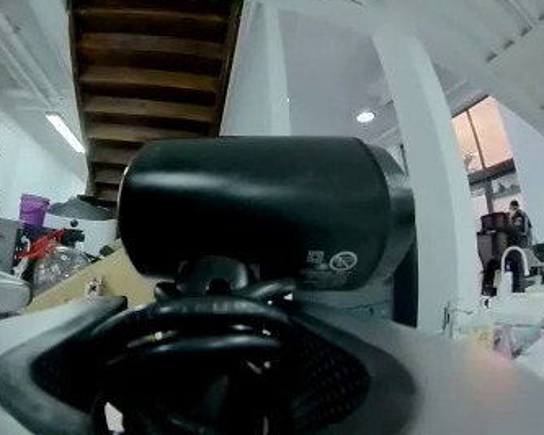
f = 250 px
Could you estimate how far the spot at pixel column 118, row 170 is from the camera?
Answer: Approx. 224 cm.
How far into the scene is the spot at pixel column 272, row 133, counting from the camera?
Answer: Approx. 109 cm.
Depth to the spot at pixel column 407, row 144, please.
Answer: Approx. 139 cm.
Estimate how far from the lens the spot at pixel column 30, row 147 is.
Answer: Approx. 224 cm.
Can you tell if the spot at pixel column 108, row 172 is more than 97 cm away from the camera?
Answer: Yes.
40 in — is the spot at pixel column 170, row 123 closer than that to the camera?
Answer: No.
